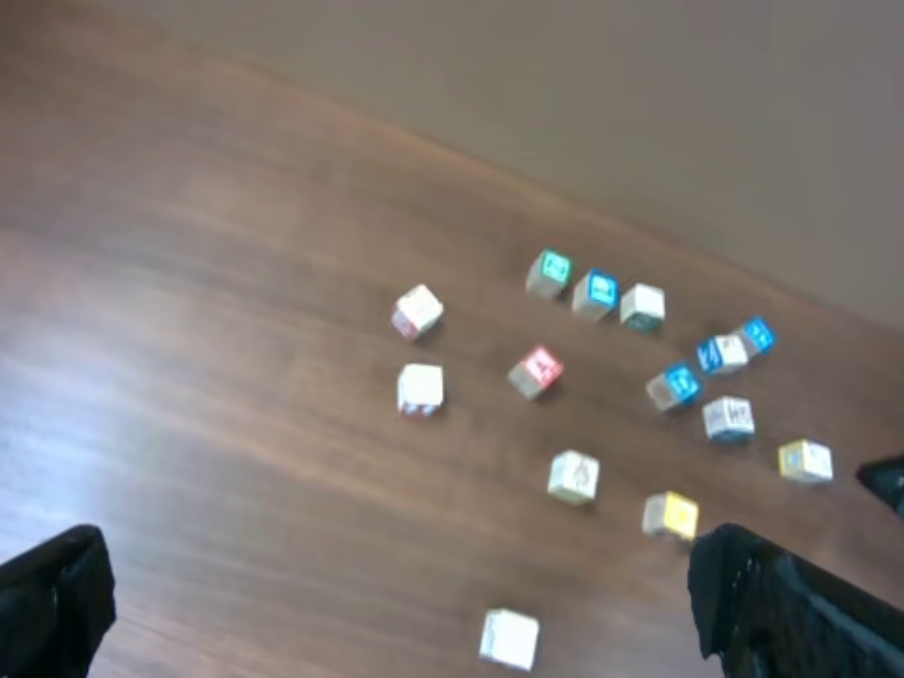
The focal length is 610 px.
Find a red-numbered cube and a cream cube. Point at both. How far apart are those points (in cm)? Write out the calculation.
Red-numbered cube: at (533, 375), depth: about 52.3 cm
Cream cube: at (513, 629), depth: about 42.6 cm
Gap across the image: about 17.6 cm
Depth gap = 52.3 - 42.6 = 9.7 cm
Straight-line distance = sqrt(gap across the image^2 + depth gap^2) = sqrt(17.6^2 + 9.7^2) = 20.1 cm
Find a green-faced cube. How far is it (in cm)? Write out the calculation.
Position in the image: (550, 272)
Edge pixels: (540, 294), (560, 254)
Apparent size = sqrt((560 - 540)^2 + (294 - 254)^2) = 45 px
Physical size: about 4.3 cm
Distance from the camera = focal length * physical size / apparent size = 610 * 4.3 / 45 = 58.3 cm
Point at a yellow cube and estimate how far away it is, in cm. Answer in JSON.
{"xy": [671, 511], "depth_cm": 49.8}
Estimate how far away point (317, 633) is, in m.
0.42
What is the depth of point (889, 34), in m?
0.45
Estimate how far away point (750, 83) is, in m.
0.51
